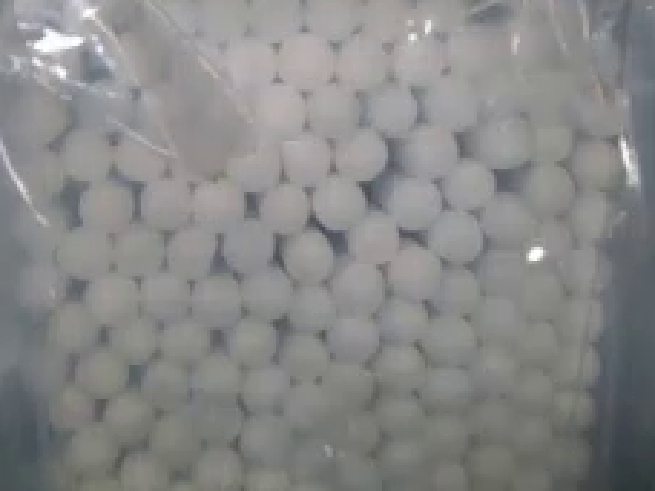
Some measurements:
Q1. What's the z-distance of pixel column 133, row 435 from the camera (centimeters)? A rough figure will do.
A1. Depth: 9 cm.

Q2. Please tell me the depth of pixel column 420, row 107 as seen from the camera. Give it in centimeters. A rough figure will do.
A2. Close to 9 cm.

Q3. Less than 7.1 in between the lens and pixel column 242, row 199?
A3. Yes.

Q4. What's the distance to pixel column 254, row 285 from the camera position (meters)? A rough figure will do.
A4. I'd say 0.09 m.

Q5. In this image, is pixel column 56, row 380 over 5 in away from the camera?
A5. No.

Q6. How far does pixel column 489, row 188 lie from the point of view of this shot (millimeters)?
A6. Depth: 87 mm.

